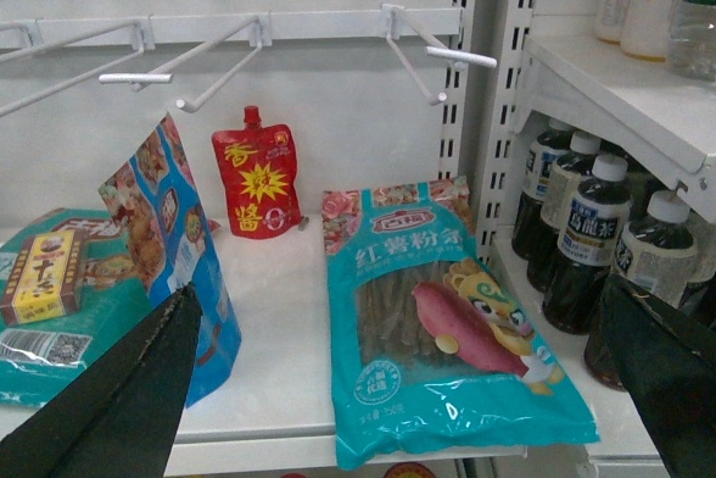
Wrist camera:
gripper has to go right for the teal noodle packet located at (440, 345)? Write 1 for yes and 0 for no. 1
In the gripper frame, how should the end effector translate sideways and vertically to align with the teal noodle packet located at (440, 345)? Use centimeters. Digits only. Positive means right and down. 6.9, 25.6
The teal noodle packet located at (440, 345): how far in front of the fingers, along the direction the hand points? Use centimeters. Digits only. 22.4
